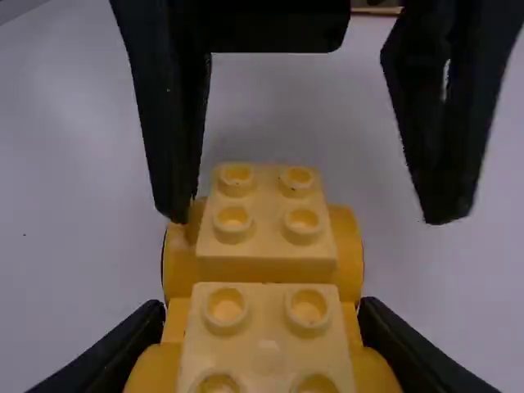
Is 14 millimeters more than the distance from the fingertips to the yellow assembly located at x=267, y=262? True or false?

false

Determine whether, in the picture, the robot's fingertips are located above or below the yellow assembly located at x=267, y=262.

below

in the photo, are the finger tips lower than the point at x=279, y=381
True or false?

false

